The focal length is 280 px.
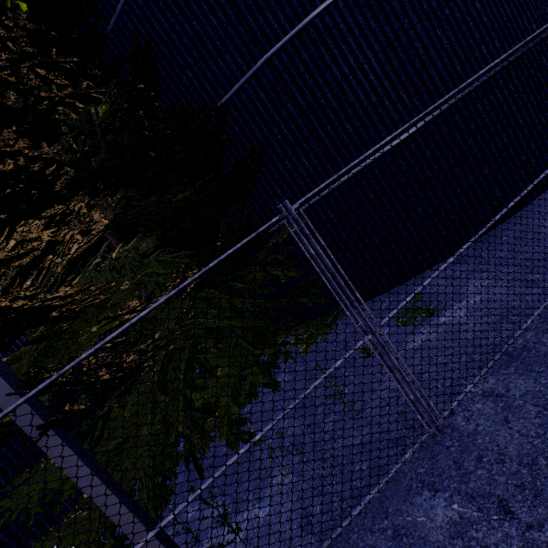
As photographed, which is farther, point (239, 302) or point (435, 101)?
point (435, 101)

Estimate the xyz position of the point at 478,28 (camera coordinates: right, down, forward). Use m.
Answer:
(4.40, -5.30, 5.96)

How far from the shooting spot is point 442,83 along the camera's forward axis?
19.5ft

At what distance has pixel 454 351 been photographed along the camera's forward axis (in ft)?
13.4

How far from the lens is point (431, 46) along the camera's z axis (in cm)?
583

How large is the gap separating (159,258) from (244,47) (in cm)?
494

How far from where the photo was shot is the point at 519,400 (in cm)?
297

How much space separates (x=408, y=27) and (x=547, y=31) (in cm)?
374

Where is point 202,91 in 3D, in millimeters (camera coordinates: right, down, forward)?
(-1685, -4324, 6551)

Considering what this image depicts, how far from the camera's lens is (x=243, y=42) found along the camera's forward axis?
19.8 feet

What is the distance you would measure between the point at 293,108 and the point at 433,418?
6.33 meters

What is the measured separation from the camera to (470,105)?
6.05 m

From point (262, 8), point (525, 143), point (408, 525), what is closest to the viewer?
point (408, 525)

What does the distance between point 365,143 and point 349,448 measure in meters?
5.93

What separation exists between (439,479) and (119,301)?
489cm

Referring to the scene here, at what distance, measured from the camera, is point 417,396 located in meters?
3.12

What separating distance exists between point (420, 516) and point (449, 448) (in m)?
0.75

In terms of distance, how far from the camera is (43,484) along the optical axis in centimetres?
356

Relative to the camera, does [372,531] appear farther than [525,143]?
No

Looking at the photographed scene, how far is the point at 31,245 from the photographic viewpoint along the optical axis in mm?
3834

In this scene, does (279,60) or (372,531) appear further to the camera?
(279,60)

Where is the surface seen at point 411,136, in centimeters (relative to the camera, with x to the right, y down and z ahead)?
(303, -305, 611)

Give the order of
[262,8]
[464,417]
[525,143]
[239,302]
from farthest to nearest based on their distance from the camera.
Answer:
[525,143]
[262,8]
[239,302]
[464,417]
